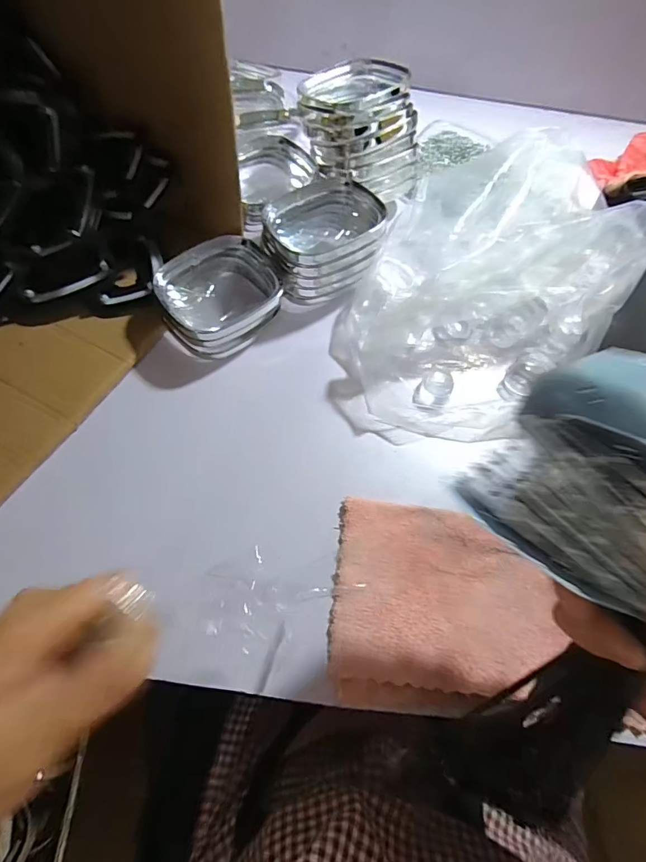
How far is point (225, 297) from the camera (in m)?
0.424
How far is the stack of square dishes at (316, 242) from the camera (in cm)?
47.4
